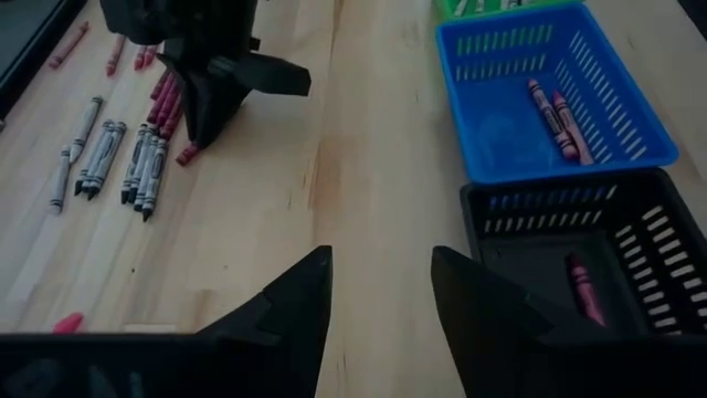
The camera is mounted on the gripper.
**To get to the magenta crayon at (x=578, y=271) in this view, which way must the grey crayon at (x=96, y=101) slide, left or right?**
Right

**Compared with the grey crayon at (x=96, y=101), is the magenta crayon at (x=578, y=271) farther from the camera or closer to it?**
Closer

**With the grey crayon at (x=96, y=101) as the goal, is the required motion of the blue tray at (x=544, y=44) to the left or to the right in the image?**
Left

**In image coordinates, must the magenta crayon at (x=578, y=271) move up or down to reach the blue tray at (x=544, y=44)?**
Up

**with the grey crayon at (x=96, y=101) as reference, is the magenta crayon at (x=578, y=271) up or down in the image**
Down

